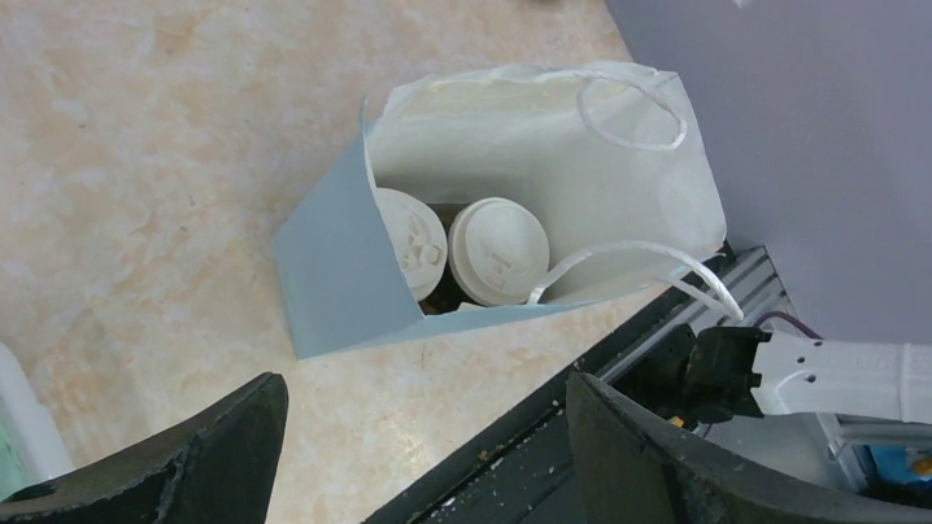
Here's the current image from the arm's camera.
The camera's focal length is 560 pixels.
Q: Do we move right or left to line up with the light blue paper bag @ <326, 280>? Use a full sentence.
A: To grasp the light blue paper bag @ <326, 280>, the jaws have to slide left.
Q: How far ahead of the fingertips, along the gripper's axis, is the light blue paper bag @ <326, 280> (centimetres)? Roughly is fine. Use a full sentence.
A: The light blue paper bag @ <326, 280> lies ahead of the gripper tips, along the gripper axis, by 17 cm.
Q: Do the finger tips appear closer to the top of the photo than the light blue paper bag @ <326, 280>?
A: No.
